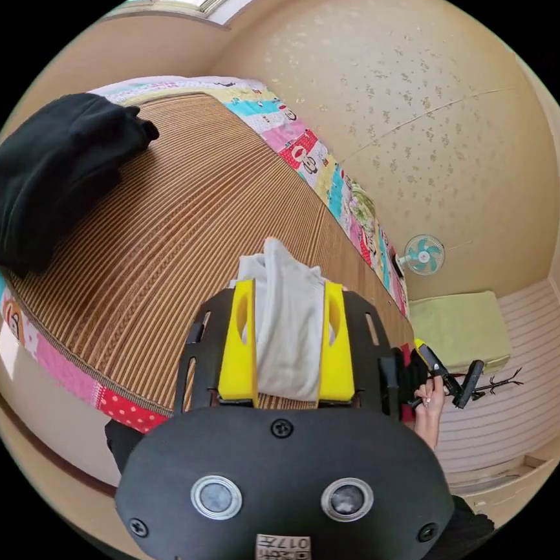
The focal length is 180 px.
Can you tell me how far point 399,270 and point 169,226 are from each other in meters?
1.75

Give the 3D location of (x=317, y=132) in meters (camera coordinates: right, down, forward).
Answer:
(0.268, -1.135, 1.118)

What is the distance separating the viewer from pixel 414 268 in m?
1.41

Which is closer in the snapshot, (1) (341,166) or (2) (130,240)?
(2) (130,240)

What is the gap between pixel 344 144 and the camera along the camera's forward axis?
1.12 metres

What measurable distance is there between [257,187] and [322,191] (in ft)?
1.51

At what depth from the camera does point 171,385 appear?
204 mm

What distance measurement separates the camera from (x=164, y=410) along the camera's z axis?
0.18 m

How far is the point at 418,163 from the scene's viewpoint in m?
0.99

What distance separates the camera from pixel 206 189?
1.204 ft

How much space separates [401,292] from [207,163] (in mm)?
1601

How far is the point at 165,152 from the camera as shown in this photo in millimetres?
311

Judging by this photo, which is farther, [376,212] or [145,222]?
[376,212]

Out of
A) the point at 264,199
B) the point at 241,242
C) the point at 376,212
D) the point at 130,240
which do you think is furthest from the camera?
the point at 376,212

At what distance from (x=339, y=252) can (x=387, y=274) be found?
70.7 centimetres

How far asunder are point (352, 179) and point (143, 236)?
60.97 inches

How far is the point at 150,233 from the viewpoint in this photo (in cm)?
26.0

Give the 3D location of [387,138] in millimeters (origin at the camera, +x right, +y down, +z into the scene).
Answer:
(776, -1057, 966)

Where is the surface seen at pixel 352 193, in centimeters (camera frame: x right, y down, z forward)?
(52.7, -64.9, 120.5)

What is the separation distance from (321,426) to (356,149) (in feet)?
5.28

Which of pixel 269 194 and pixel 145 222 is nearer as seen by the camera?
pixel 145 222

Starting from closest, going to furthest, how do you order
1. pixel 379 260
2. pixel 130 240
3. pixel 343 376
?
1. pixel 343 376
2. pixel 130 240
3. pixel 379 260

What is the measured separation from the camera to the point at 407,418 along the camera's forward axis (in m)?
0.53
